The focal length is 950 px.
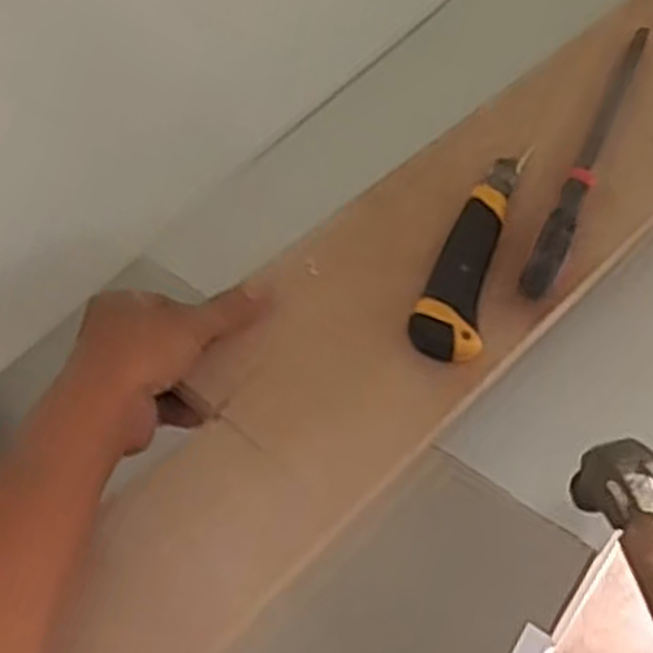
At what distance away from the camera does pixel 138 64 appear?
61.5 centimetres

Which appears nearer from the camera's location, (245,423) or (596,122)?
(245,423)

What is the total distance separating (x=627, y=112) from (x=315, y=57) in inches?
9.29

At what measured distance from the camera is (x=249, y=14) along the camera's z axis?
26.58 inches

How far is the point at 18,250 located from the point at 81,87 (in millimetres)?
105

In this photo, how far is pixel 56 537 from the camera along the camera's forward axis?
418mm

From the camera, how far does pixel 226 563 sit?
1.512 feet

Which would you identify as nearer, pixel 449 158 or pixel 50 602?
pixel 50 602

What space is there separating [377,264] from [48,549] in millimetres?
256

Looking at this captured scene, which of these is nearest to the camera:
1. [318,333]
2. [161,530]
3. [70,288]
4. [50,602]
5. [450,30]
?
[50,602]

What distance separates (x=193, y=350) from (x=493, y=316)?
0.176 meters

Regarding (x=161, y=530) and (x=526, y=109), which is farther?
(x=526, y=109)

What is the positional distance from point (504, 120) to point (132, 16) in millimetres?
258

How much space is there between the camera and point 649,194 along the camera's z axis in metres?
0.632

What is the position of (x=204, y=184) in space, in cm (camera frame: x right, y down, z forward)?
(-8.7, -10.2, 68.7)

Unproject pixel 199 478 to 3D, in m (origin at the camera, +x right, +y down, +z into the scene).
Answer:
(-0.065, 0.077, 0.489)

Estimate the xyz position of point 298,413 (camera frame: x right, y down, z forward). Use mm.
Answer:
(-15, 47, 515)

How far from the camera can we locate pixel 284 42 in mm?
705

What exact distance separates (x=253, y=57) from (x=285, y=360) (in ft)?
0.873

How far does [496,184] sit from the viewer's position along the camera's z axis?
61.7 centimetres

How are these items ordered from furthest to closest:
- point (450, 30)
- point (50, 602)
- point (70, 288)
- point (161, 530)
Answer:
point (450, 30) → point (70, 288) → point (161, 530) → point (50, 602)

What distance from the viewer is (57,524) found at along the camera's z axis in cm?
42.1

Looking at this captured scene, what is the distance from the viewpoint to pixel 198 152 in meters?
0.676
